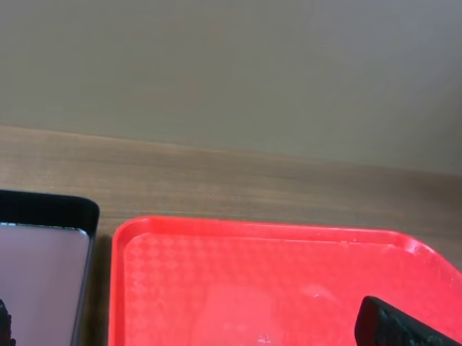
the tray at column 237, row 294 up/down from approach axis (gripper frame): Down 161 millimetres.
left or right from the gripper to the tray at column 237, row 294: Right.
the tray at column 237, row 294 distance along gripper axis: 187 millimetres.
